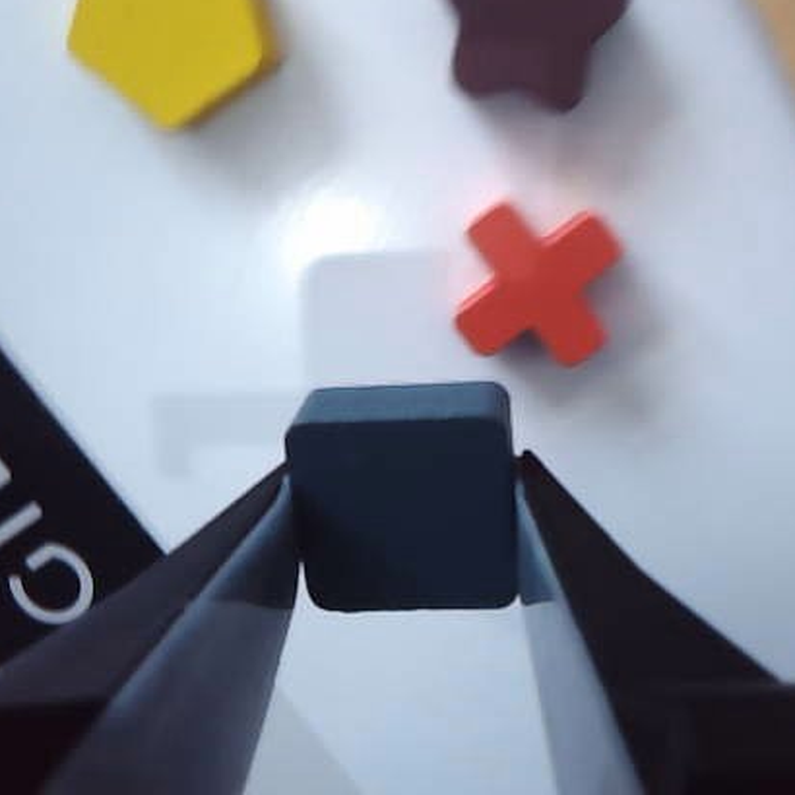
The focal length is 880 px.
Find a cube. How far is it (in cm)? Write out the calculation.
Location: (406, 505)
Endpoints: (398, 384), (405, 609)
Span in pixels = √((405 − 398)² + (609 − 384)²) = 225 px
Physical span ≈ 3.0 cm
Depth = focal length × physical span ÷ span in pixels = 880 × 3.0 ÷ 225 = 11.7 cm
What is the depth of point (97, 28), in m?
0.155
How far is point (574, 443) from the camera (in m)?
0.184
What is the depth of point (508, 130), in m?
0.169
